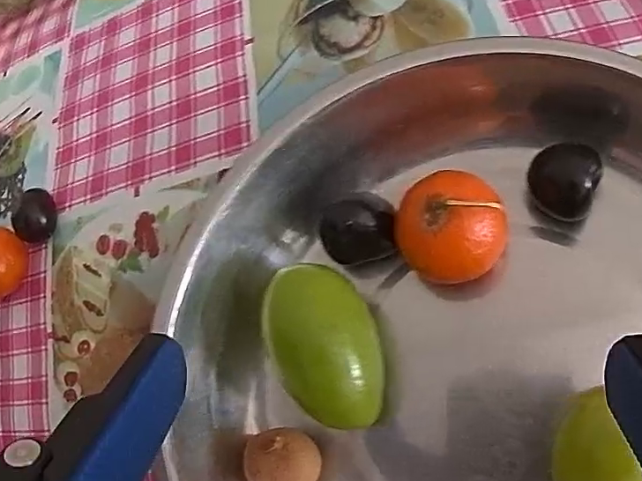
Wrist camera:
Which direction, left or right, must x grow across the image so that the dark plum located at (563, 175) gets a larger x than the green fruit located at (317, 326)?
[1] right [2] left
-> 1
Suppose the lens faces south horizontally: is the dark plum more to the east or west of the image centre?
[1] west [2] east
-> 1
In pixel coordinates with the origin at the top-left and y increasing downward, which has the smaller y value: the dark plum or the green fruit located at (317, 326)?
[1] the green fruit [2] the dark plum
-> 2
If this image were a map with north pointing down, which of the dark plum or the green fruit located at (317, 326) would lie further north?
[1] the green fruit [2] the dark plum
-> 1
